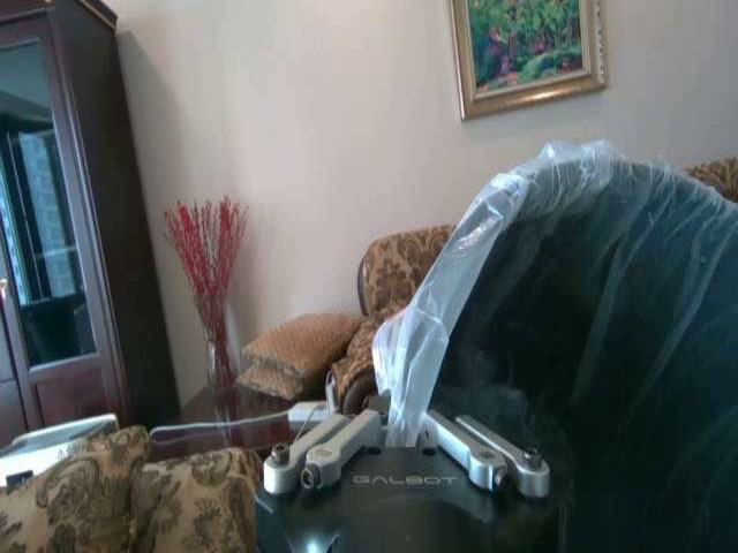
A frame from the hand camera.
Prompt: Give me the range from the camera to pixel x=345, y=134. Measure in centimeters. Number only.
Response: 205.1

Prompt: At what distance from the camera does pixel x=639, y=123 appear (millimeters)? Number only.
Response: 2063

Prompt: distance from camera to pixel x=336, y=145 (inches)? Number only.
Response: 80.8

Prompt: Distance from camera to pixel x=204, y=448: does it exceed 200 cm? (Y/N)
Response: N

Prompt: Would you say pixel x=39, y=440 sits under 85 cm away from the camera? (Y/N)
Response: N

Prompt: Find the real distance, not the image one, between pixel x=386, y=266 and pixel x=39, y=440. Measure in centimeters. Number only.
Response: 151.2

